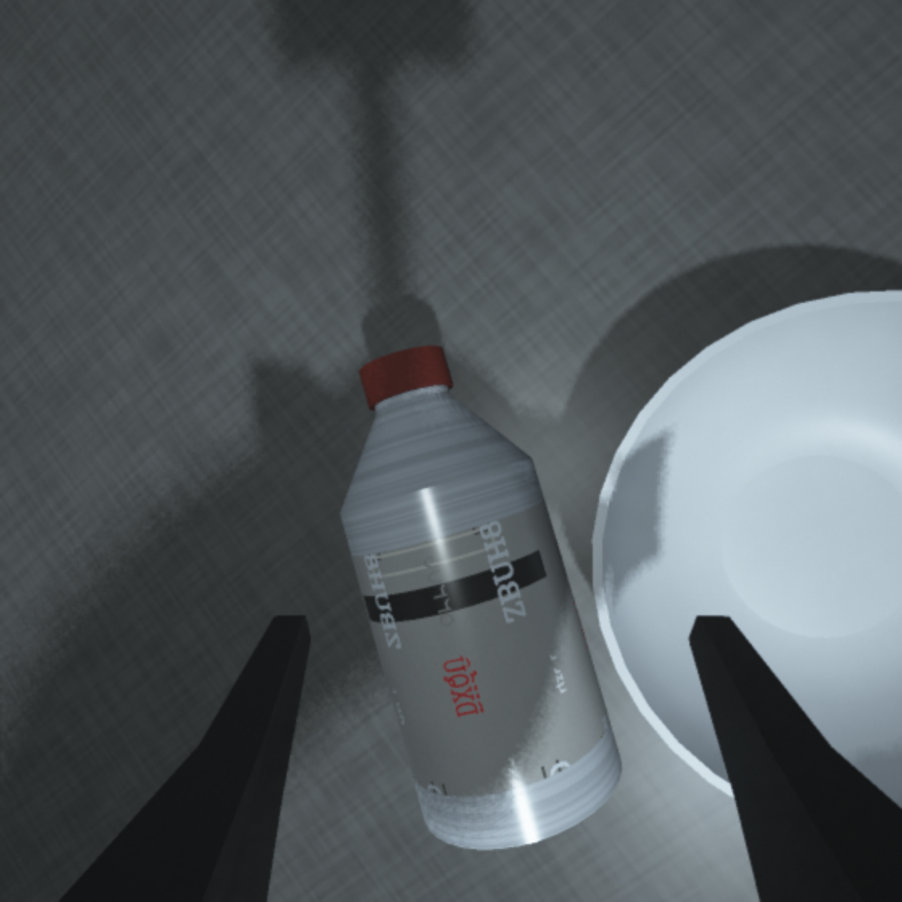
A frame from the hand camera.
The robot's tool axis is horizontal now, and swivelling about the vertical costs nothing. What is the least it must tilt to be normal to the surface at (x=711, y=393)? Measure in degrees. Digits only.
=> 36
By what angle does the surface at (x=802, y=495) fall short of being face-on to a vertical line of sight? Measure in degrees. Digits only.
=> 0
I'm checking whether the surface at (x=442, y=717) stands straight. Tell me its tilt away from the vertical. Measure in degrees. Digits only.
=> 73
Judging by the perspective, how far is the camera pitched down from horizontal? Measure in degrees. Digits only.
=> 79
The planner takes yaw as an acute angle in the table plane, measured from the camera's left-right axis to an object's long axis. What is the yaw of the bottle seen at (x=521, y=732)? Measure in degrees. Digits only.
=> 74
